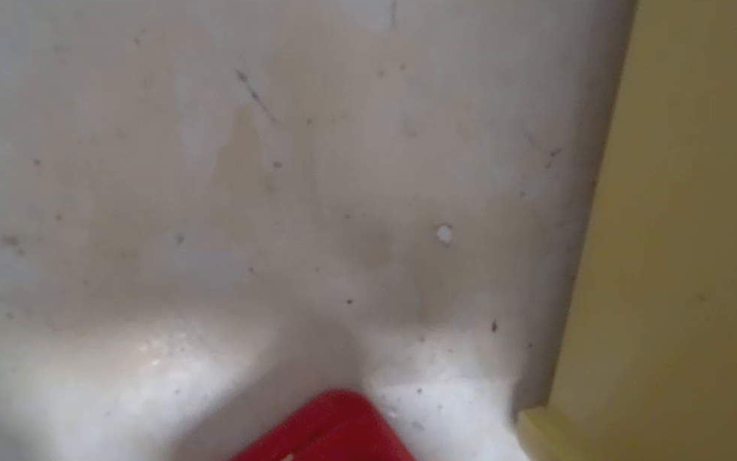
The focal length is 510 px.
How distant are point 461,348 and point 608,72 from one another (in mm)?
58

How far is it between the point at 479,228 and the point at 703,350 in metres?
0.038

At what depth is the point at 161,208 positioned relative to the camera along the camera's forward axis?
3.18 inches

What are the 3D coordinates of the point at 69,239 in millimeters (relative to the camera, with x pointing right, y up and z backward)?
(-50, -2, -77)

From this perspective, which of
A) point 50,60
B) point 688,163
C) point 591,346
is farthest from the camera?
point 591,346

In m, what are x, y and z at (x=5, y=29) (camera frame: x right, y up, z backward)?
(-0.051, 0.027, -0.064)

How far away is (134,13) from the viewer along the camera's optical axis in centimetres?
7.0

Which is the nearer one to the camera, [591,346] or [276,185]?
[276,185]

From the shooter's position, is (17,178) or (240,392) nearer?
(17,178)

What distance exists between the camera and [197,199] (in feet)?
0.271

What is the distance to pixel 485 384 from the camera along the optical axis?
0.399ft

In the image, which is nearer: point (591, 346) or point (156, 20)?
point (156, 20)

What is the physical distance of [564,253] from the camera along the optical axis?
0.378ft

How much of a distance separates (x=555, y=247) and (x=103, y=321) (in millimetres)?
91

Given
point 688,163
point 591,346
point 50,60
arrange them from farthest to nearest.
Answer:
point 591,346 > point 688,163 > point 50,60

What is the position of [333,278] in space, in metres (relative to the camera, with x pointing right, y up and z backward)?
(-0.007, -0.009, -0.098)

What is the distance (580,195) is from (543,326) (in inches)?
1.12

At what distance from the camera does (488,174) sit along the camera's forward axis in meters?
0.102

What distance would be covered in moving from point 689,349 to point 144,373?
0.092 m

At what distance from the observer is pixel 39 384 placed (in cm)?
8.3

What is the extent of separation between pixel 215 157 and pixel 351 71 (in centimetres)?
2.6

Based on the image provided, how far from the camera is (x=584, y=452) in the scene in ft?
0.375

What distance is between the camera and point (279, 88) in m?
0.081
